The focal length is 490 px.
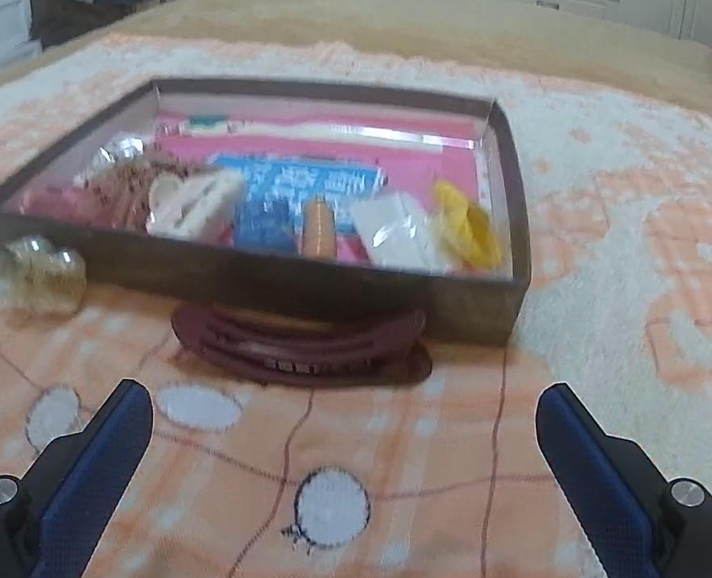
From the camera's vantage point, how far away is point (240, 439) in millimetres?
171

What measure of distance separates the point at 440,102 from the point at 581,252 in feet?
0.57

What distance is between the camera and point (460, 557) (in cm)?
13.4

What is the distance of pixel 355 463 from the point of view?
166 millimetres

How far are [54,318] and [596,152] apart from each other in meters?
0.40

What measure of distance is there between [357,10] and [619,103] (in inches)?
25.91

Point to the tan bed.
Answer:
(349, 12)

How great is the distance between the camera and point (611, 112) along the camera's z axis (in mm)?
473

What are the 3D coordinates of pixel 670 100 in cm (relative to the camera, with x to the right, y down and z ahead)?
(46.1, -26.4, 57.1)

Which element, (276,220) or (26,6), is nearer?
(276,220)

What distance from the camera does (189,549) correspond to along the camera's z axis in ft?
0.43

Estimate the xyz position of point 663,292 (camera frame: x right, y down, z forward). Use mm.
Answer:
(170, 5, 235)

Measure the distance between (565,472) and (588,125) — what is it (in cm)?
42.2

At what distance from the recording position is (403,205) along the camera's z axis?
26.4 centimetres

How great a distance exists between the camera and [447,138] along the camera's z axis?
373mm

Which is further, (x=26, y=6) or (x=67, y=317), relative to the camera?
(x=26, y=6)

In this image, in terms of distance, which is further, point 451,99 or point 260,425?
point 451,99

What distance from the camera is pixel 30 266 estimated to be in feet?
0.67
